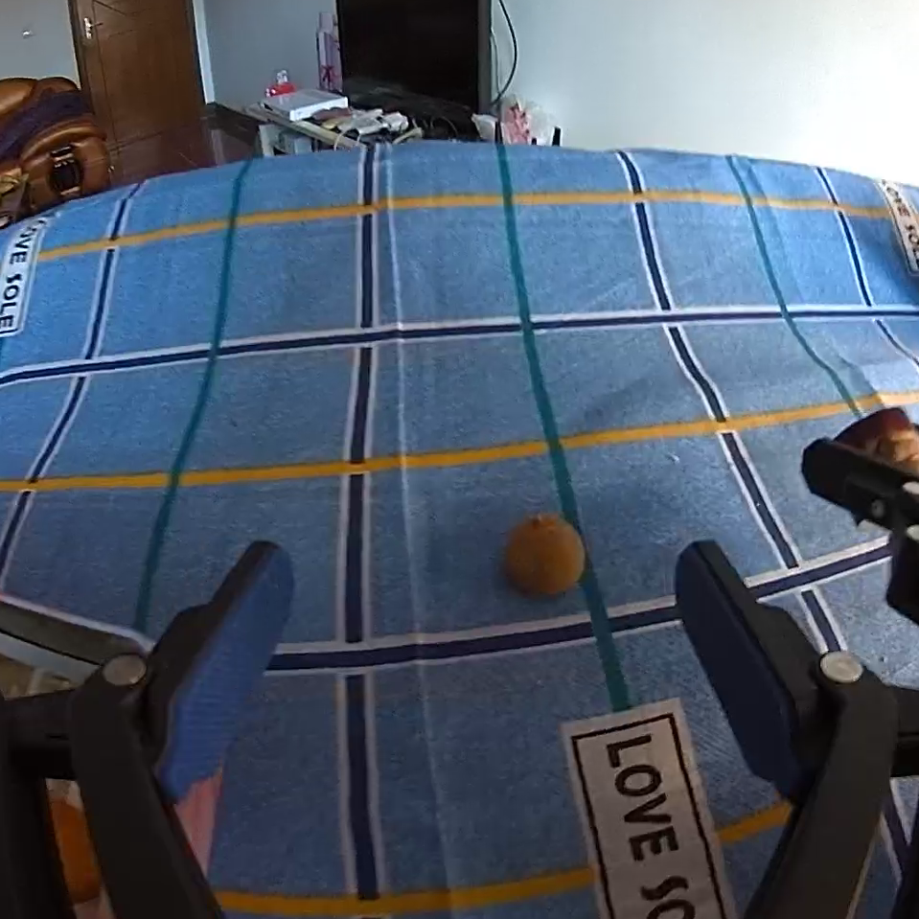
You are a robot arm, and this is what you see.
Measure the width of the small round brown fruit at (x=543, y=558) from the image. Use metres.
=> 0.025 m wide.
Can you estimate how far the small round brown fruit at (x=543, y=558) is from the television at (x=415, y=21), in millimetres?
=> roughly 1673 mm
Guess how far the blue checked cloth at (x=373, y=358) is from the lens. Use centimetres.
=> The blue checked cloth at (x=373, y=358) sits about 26.8 cm away.
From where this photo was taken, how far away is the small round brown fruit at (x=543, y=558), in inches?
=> I'd say 6.9 in.
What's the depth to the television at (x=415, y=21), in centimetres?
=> Its depth is about 141.4 cm.
